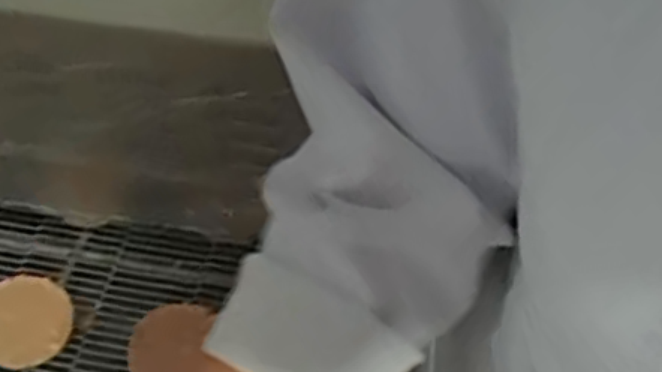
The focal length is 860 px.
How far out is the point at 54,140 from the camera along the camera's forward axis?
1.785 ft

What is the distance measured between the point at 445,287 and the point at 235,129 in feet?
0.574

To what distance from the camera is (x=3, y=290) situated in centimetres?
60.0

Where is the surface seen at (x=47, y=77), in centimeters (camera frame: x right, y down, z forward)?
(-16.0, -6.1, 49.5)

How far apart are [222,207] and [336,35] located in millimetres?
231

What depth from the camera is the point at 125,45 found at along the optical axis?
455 mm

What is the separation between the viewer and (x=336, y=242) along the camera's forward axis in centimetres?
37.1

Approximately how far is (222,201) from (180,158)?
1.64 inches

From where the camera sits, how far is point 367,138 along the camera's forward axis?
366 mm

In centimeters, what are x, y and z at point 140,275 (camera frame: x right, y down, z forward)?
(-13.7, 6.5, 62.0)

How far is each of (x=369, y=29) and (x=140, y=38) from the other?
15.4 centimetres

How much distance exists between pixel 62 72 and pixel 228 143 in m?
0.099

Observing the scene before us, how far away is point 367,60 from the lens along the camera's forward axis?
353 millimetres

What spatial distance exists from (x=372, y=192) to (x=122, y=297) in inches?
11.74

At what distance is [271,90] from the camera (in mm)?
479

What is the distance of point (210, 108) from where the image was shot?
49.0cm

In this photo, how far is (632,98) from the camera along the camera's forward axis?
8.16 inches

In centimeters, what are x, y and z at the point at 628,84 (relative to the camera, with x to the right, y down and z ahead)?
(7.2, -2.4, 20.7)
